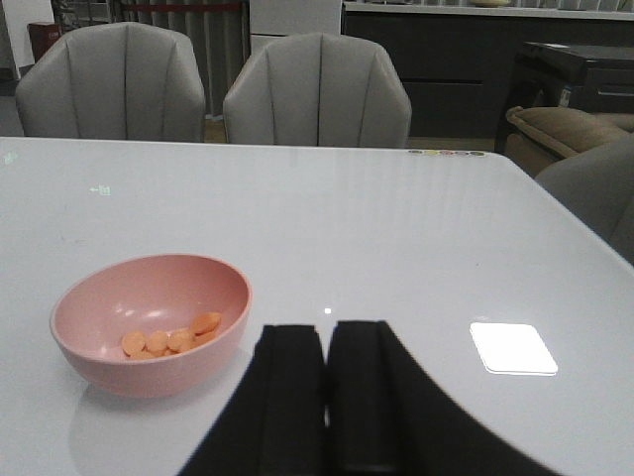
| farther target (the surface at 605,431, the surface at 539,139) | surface at 539,139 |
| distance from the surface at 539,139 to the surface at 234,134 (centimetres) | 91.0 |
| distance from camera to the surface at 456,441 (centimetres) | 7.0 |
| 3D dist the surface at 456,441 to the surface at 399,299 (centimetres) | 40.1 |
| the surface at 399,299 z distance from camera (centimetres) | 46.4 |
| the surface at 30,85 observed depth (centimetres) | 123.5 |
